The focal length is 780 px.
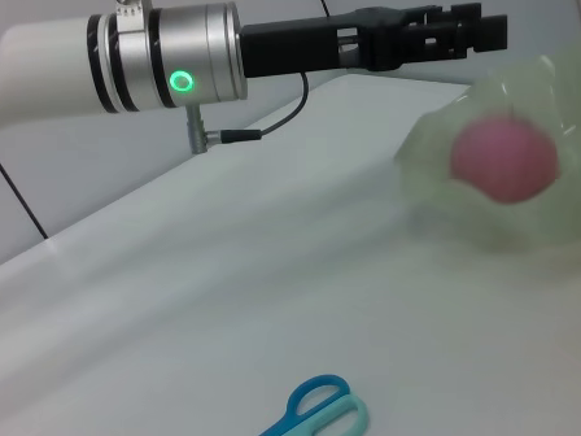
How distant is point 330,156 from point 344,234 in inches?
6.49

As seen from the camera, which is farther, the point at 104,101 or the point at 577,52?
the point at 577,52

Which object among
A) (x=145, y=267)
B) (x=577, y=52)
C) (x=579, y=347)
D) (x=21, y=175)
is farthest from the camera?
(x=21, y=175)

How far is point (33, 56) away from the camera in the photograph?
17.04 inches

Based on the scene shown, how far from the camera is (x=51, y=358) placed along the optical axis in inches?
23.02

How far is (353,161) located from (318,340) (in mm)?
260

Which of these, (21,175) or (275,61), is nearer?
(275,61)

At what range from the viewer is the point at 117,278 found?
668 mm

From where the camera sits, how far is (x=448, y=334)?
0.42 m

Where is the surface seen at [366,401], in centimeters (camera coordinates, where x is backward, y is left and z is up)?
(-39.8, -3.9, -9.4)

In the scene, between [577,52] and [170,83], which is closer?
[170,83]

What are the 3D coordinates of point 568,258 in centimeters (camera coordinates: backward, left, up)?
(-43.5, -15.5, -2.3)

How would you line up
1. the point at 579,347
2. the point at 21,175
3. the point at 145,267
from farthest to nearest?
the point at 21,175, the point at 145,267, the point at 579,347

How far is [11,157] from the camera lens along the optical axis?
816 mm

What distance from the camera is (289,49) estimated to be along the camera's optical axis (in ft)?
1.45

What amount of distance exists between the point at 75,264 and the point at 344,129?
0.939ft

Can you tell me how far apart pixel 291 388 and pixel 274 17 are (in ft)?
1.85

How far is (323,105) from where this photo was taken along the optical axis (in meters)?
0.86

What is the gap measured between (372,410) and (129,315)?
10.37 inches

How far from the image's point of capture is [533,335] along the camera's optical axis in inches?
15.39

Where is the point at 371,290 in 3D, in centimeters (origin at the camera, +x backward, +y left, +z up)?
(-48.9, -5.1, -4.5)

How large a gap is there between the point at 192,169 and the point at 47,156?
14.8 centimetres

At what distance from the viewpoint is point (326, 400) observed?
1.311ft
